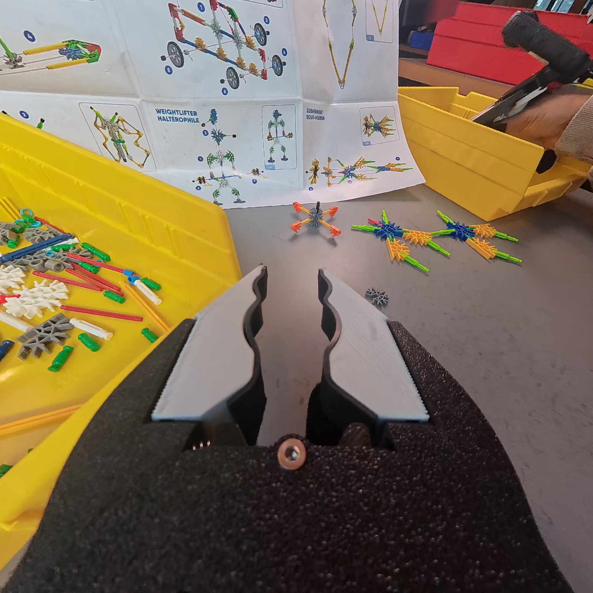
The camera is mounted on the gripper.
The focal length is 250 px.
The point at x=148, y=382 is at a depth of 7.1 cm.
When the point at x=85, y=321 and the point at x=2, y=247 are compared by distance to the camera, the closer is the point at x=85, y=321.
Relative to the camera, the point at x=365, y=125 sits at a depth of 38.5 cm.
